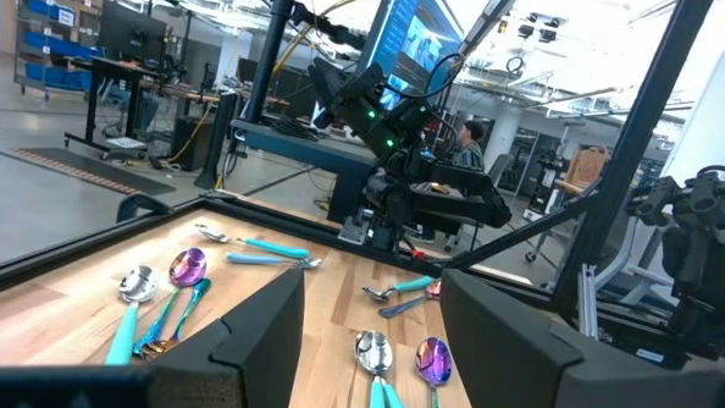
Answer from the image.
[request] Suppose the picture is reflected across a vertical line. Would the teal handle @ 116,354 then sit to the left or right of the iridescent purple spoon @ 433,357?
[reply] Right
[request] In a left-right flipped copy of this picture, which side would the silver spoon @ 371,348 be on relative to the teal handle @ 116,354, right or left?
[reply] Left
